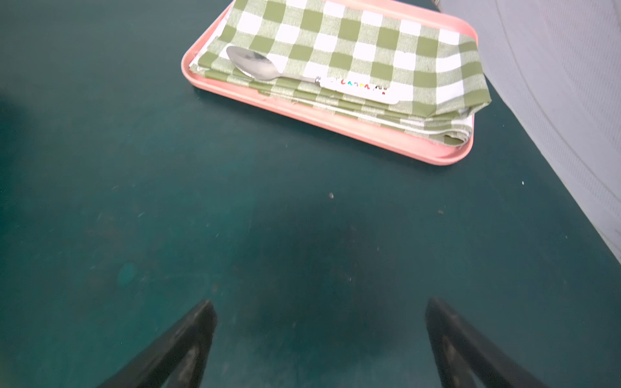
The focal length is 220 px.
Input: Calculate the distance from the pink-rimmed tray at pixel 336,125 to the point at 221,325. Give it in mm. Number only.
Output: 186
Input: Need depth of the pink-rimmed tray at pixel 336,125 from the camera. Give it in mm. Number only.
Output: 220
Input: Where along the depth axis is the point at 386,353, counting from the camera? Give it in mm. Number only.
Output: 149
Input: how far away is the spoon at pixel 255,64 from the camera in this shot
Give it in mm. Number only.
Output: 231
